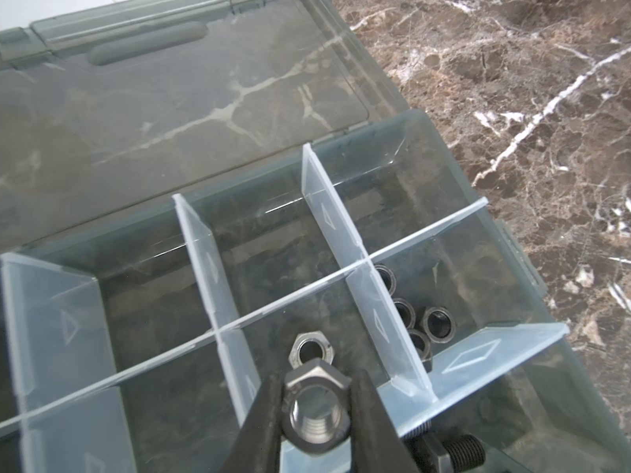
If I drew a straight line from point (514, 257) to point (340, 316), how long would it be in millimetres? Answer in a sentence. I'd say 101 mm.
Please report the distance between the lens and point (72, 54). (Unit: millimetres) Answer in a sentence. It's 216 mm away.
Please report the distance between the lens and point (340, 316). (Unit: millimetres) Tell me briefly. About 170 mm.
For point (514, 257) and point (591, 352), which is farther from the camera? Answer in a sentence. Point (591, 352) is more distant.
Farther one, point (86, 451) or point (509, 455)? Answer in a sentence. Point (509, 455) is the farther one.
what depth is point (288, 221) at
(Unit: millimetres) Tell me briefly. 185 mm from the camera.
